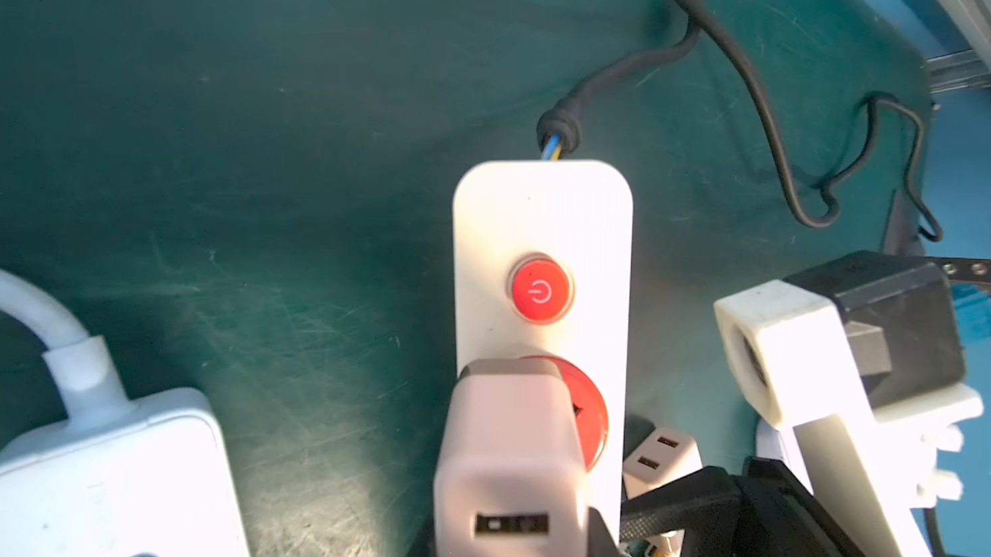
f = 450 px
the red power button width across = 1.5 cm
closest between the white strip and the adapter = the adapter
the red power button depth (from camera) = 10.4 cm
